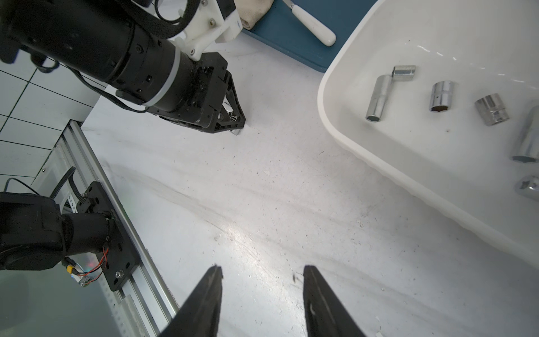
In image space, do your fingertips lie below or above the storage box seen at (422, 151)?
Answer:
The fingertips appear below the storage box seen at (422, 151) in the picture.
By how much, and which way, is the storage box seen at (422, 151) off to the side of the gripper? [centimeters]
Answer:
Should be 17.1 cm right.
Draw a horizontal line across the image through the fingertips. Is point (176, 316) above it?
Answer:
No.
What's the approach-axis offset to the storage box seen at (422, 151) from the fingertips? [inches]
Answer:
Around 5.1 in forward.
